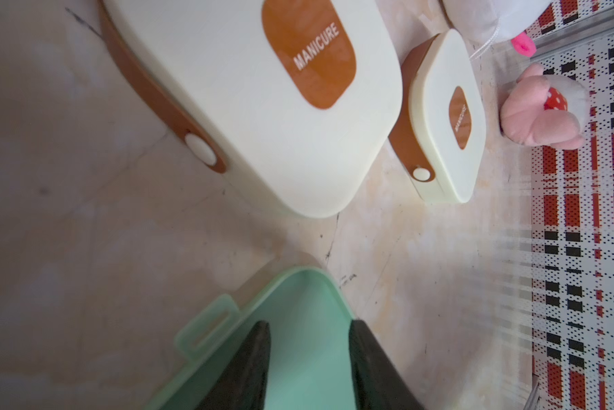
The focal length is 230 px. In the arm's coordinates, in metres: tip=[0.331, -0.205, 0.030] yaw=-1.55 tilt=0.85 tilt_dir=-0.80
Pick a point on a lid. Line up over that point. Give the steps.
Lid: at (307, 354)
Spot straight below the gripper: (291, 323)
Gap right in the image: about 0.010 m
Gap up in the image: about -0.016 m
Image right, in the arm's axes = (cos(yaw), sin(yaw)) = (cos(-1.55), sin(-1.55)) = (0.021, -1.000)
Image up, in the arm's axes = (-sin(yaw), cos(yaw)) = (1.000, 0.021)
Move = gap right * image right + gap up * image up = 0.010 * (0.021, -1.000) + (-0.016) * (1.000, 0.021) = (-0.016, -0.010) m
Goal = tip + move = (0.331, -0.205) + (-0.016, -0.010) = (0.315, -0.215) m
Distance to move = sqrt((-0.016)^2 + (-0.010)^2) = 0.019 m
Lined up to begin with (within 0.02 m)? 0.019 < 0.02, so yes
